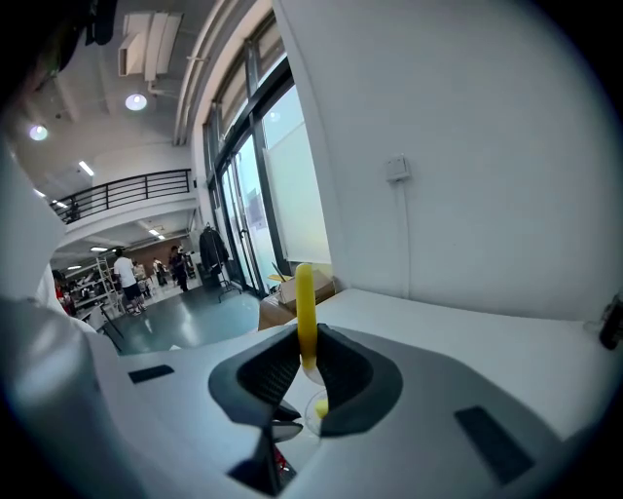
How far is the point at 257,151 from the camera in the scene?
4.464ft

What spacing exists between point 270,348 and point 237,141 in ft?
7.989

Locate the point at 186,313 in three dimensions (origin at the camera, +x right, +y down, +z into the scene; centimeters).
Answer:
(-243.3, 120.5, 226.3)

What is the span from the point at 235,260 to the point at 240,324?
127.5 centimetres

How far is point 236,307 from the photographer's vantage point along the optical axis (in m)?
2.270

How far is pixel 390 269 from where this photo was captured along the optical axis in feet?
1.816

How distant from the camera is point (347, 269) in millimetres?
696

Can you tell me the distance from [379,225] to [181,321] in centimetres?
330.1

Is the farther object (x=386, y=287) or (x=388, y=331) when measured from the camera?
(x=386, y=287)

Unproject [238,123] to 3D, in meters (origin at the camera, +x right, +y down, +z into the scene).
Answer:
(-0.927, -1.661, 1.418)

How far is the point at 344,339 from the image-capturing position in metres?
0.080

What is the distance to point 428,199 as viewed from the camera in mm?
393

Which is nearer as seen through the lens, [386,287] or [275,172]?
[386,287]

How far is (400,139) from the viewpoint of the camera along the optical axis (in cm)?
38.9

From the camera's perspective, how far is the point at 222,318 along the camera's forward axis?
2008 millimetres

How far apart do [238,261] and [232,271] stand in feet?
2.350

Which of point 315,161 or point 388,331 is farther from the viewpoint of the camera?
point 315,161

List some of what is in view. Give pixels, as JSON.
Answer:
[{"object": "cup", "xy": [314, 414]}]
